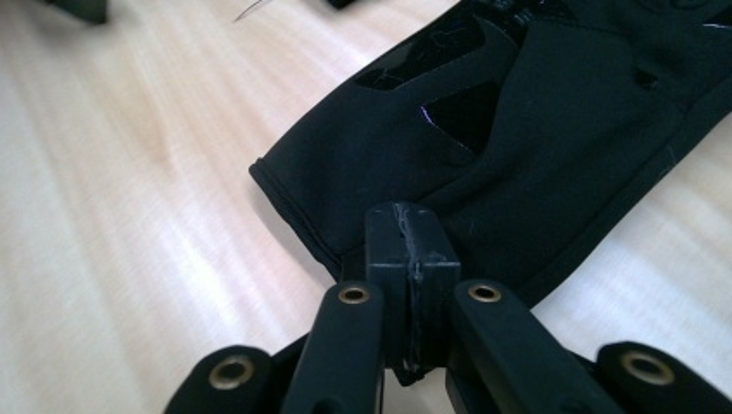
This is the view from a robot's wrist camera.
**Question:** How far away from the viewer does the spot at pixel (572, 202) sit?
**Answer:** In camera coordinates, the spot at pixel (572, 202) has a depth of 97 mm.

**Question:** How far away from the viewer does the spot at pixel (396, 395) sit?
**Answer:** In camera coordinates, the spot at pixel (396, 395) has a depth of 84 mm.

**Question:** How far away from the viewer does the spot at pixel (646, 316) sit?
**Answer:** In camera coordinates, the spot at pixel (646, 316) has a depth of 100 mm.

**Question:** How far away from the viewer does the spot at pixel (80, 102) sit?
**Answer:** In camera coordinates, the spot at pixel (80, 102) has a depth of 164 mm.

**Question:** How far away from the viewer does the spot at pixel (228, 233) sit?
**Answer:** In camera coordinates, the spot at pixel (228, 233) has a depth of 126 mm.

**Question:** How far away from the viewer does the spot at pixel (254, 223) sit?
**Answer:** In camera coordinates, the spot at pixel (254, 223) has a depth of 126 mm.

